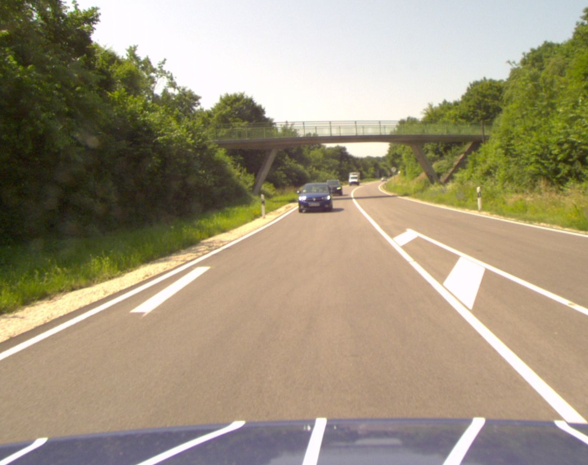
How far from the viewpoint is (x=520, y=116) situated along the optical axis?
76.5ft

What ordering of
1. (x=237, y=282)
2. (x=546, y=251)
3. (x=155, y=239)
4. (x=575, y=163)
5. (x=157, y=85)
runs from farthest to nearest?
(x=157, y=85) → (x=575, y=163) → (x=155, y=239) → (x=546, y=251) → (x=237, y=282)

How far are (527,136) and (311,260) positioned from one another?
18.3m

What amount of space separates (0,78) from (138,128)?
8977 mm

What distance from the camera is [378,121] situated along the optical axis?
41.4m

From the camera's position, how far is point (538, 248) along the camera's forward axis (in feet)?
33.2

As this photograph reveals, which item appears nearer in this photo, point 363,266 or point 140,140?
point 363,266

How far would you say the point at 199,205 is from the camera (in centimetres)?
2567

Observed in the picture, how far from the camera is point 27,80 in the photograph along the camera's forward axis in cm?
1091

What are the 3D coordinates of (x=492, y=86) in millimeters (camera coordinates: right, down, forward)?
(28115, -20577, 62221)

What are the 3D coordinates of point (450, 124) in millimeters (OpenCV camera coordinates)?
(15550, -10638, 44051)

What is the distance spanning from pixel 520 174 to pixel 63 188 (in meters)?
21.7

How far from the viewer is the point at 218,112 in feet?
168

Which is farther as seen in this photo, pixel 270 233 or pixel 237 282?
pixel 270 233

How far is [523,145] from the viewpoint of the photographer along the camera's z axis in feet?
77.8

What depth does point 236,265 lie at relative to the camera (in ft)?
32.1

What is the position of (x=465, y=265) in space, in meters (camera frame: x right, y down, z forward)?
(3.23, 0.59, 8.62)

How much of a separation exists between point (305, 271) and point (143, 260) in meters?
4.12

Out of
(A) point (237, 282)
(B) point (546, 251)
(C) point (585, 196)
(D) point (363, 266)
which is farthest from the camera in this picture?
(C) point (585, 196)

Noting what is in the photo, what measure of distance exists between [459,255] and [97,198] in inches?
484

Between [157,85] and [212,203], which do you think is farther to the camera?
[157,85]

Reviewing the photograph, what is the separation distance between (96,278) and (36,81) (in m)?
5.59

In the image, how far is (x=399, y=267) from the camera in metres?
8.74
